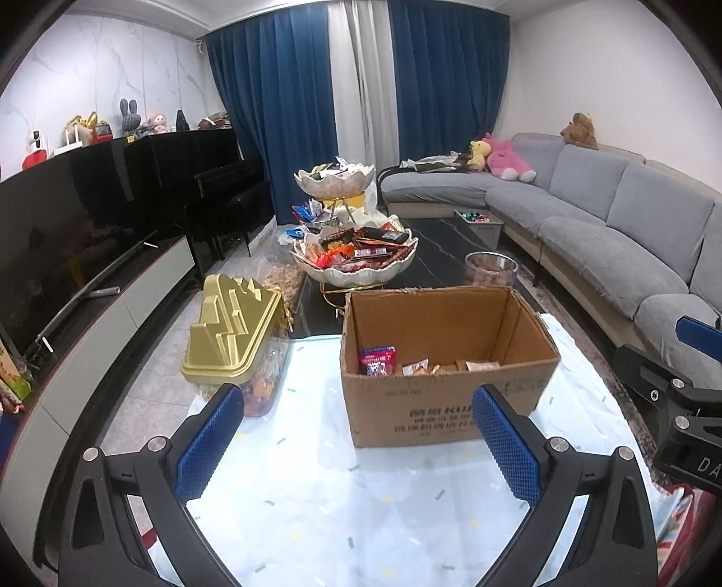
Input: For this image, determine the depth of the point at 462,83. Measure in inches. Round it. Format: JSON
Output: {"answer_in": 75}
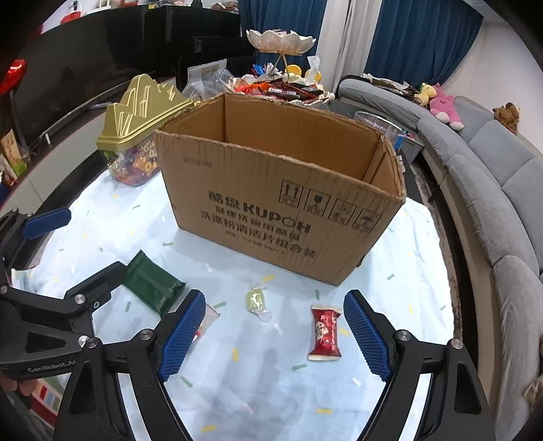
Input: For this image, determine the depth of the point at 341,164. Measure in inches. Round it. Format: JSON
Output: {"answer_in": 11}
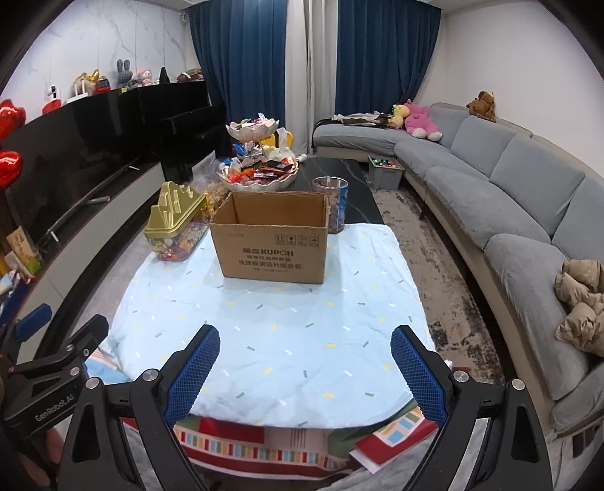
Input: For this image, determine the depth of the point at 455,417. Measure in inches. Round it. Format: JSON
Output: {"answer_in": 2}
